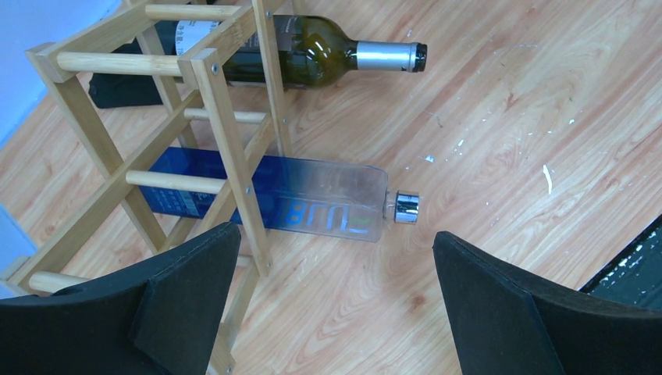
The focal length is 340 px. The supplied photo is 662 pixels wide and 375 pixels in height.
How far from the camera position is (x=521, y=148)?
15.53 inches

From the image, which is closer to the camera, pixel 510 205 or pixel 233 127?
pixel 233 127

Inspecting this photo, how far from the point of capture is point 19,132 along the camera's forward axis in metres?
0.51

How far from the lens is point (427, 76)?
41.5 centimetres

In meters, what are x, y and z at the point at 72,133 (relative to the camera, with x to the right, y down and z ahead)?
(-0.391, -0.085, 0.494)

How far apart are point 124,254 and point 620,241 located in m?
0.63

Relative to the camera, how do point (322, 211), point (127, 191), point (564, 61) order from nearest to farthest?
point (127, 191) → point (322, 211) → point (564, 61)

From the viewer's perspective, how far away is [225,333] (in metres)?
0.28

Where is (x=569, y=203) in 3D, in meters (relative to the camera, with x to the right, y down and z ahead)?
(0.267, 0.014, 0.384)

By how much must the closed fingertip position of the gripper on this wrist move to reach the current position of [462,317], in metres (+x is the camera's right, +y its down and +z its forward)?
(0.043, 0.024, -0.036)

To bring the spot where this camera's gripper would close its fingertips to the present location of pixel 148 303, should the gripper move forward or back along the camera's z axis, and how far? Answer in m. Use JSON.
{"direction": "back", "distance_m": 0.069}

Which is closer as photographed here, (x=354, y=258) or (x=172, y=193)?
(x=172, y=193)

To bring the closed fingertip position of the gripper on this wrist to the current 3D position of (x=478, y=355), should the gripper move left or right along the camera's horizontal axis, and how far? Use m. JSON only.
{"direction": "right", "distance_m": 0.043}

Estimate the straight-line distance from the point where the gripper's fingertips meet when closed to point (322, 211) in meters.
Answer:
0.21

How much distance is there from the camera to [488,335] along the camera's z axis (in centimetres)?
9.3

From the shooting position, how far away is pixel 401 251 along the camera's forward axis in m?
0.41

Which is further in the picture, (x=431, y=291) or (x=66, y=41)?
(x=431, y=291)

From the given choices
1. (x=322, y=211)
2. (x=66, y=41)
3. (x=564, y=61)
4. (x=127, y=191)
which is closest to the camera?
(x=66, y=41)

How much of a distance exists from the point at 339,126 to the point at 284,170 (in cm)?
11.2

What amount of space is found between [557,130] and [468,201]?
0.13 meters

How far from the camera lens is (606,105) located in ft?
1.25

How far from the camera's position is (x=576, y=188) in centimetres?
38.3

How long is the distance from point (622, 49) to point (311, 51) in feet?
1.17

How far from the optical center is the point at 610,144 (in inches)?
14.93

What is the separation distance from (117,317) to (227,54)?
21.7 centimetres

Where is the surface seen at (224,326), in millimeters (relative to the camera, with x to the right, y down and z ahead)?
(-97, 116, 288)

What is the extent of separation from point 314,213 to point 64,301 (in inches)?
12.19
